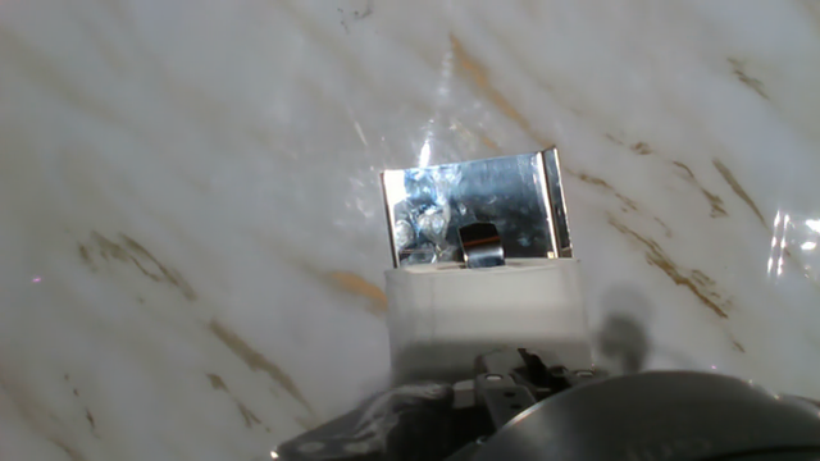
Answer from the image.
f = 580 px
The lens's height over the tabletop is 13.4 in.
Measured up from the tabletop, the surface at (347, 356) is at 0.0 in.
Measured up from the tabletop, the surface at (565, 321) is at 3.8 in.
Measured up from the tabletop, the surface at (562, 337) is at 3.8 in.
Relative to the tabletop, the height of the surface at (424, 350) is 3.9 in.
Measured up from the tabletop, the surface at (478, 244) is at 3.2 in.
